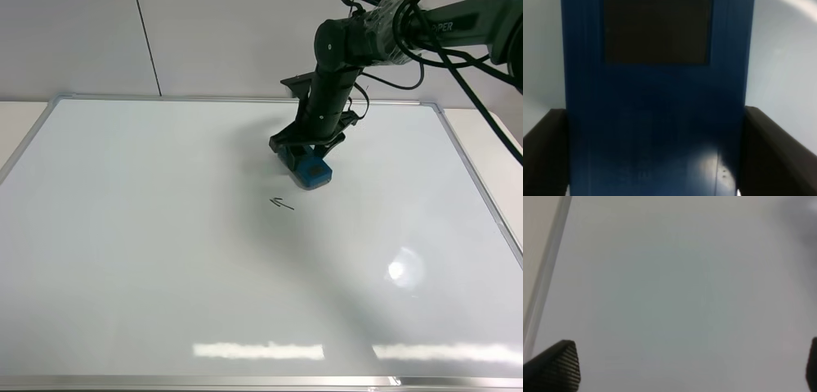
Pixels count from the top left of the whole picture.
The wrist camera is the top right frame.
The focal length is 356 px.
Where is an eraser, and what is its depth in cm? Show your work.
Location: (656, 89)
Edges: (564, 73), (746, 73)
Size in the image = 746 - 564 = 182 px
True size ≈ 5.3 cm
Depth = focal length * true size / size in the image = 356 * 5.3 / 182 = 10.4 cm
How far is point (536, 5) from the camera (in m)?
0.129
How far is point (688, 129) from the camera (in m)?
0.107
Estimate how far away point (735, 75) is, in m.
0.104
